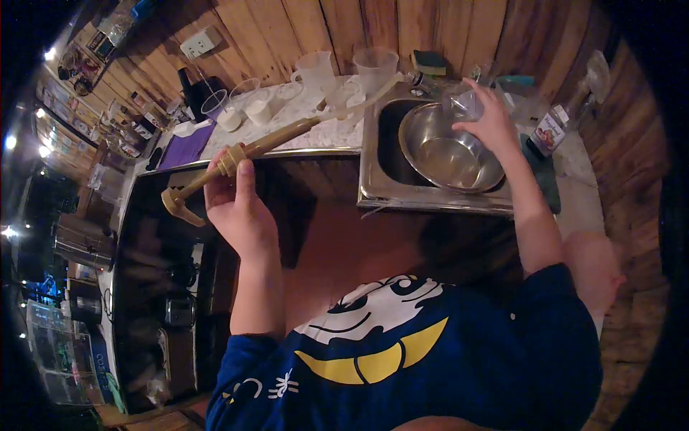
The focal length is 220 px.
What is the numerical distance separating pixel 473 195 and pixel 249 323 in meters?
0.490

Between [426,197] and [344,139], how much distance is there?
237 millimetres

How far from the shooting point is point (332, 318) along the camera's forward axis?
272 mm

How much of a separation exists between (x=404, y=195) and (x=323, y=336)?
0.308m

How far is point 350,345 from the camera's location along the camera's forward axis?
23.1 centimetres

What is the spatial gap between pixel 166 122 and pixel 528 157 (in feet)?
4.450

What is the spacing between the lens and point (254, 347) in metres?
0.267

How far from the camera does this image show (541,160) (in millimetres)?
373

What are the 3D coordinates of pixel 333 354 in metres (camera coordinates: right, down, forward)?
(-0.010, 0.144, 0.218)

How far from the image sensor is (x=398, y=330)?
0.232 meters

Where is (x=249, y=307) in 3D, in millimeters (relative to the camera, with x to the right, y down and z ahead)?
(-133, 117, 281)

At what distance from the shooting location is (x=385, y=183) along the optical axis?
0.442m

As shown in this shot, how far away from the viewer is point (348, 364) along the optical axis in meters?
0.204

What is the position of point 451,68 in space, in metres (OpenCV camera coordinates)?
(0.311, -0.453, 0.454)

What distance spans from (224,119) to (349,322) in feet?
2.129

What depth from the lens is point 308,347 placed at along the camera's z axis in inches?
9.10

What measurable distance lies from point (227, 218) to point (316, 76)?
0.546 meters

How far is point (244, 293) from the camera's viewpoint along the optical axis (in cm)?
27.2
